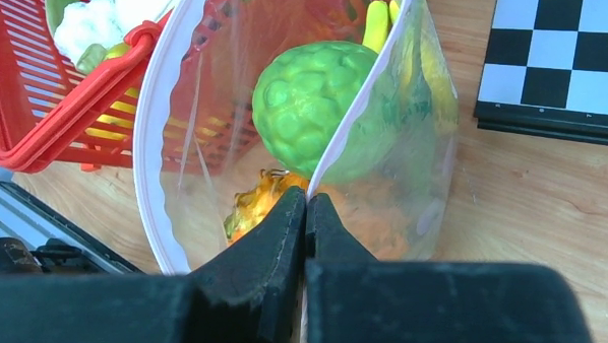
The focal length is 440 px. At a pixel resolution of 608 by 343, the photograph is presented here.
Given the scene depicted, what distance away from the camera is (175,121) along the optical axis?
0.192 meters

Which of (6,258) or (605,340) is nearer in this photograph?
(605,340)

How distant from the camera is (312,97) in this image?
187 mm

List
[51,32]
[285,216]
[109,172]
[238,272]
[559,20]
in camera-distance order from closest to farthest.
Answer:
[238,272] < [285,216] < [559,20] < [51,32] < [109,172]

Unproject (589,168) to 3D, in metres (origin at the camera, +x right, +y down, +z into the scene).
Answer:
(0.246, -0.002, 0.363)

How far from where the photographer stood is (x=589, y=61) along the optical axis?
1.133 feet

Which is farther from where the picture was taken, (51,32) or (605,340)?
(51,32)

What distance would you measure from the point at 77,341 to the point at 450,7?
1.599 feet

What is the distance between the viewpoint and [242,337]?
0.053 meters

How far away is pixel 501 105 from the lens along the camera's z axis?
370 millimetres

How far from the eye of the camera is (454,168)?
1.354 feet

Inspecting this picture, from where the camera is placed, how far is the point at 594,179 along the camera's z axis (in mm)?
359

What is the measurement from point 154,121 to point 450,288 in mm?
171

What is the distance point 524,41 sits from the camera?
14.65 inches

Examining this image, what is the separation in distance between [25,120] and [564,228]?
0.453 metres

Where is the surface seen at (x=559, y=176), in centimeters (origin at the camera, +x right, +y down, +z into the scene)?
(22.5, 0.4, 37.2)

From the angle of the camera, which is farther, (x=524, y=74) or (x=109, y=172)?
(x=109, y=172)

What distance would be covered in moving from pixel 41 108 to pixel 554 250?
45.4 centimetres

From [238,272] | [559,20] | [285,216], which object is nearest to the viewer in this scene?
[238,272]

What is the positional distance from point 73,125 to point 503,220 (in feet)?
1.173

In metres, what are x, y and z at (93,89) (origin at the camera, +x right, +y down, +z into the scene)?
(-0.141, -0.055, 0.295)

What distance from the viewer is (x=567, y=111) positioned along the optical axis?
0.346 m

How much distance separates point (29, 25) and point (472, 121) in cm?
45.9
